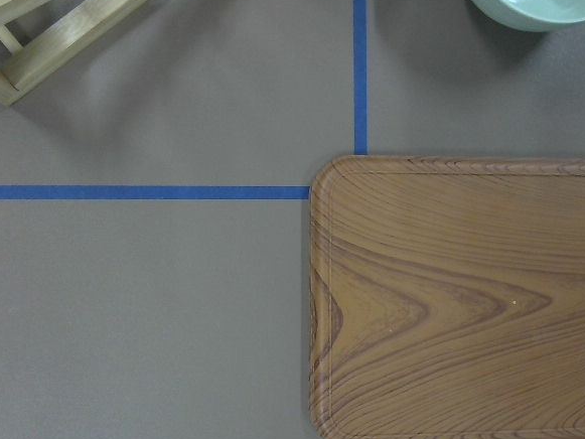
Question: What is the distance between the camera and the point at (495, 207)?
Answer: 35 centimeters

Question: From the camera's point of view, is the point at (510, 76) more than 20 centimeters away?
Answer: yes

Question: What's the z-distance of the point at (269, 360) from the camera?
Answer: 34 centimeters

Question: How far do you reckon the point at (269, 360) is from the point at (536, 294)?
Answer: 21 centimeters

